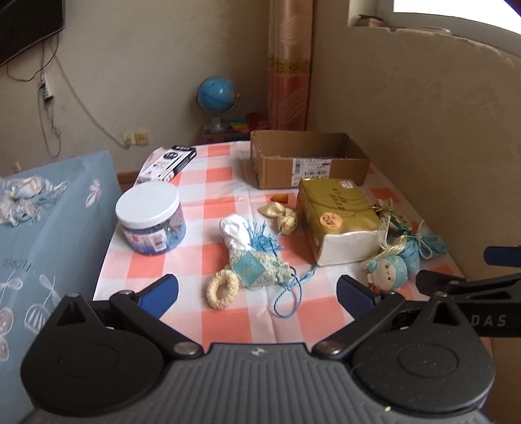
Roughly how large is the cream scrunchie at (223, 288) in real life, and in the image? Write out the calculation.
Actual size: about 5.0 cm
Edge pixels: (212, 308), (231, 270)
Size in the image = sqrt((231 - 212)^2 + (308 - 270)^2) = 42 px
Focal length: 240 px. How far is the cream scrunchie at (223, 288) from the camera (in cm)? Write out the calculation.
Depth = focal length * actual size / size in the image = 240 * 5.0 / 42 = 28.6 cm
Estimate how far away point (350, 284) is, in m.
0.119
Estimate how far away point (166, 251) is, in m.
0.338
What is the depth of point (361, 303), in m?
0.104
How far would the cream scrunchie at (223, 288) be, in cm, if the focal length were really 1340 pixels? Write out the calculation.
Depth = focal length * actual size / size in the image = 1340 * 5.0 / 42 = 159.5 cm
